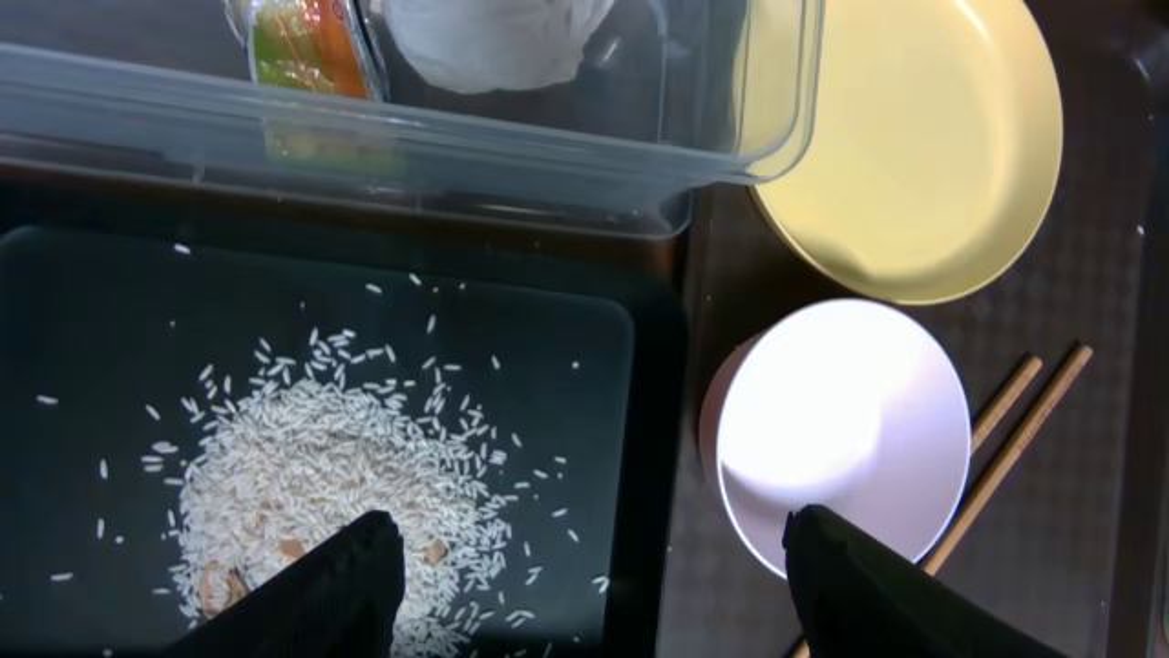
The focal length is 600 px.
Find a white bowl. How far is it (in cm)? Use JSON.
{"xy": [842, 413], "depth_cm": 28.7}
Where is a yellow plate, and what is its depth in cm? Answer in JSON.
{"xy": [906, 207], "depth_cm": 30.3}
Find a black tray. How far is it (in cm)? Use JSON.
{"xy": [99, 284], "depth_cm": 22.1}
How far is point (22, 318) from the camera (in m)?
0.215
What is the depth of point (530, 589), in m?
0.258
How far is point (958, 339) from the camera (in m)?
0.312
